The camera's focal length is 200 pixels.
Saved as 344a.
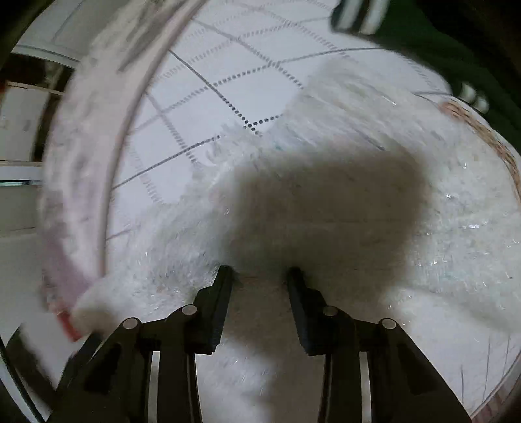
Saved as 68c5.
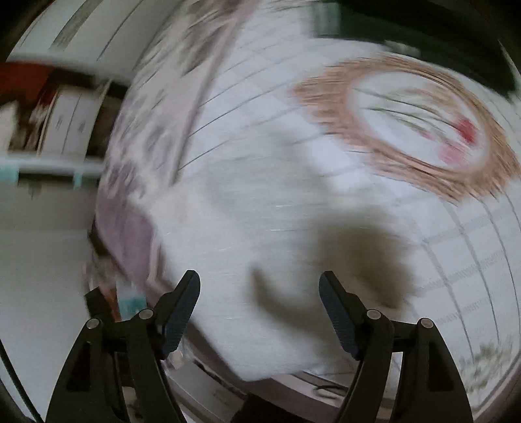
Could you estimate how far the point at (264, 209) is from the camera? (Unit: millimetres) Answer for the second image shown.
Approximately 172 mm

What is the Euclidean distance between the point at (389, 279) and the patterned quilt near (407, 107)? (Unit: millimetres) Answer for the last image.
Approximately 130 mm

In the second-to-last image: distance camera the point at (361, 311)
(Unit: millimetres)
Approximately 94 mm

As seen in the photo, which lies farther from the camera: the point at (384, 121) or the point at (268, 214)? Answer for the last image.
The point at (268, 214)

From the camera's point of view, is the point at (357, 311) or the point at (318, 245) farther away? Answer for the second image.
The point at (318, 245)

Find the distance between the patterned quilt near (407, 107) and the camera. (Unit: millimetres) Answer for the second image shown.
Approximately 105 mm

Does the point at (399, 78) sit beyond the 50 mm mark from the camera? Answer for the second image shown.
Yes

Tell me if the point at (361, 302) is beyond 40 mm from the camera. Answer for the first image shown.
Yes

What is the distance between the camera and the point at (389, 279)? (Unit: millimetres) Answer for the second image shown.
Approximately 120 mm

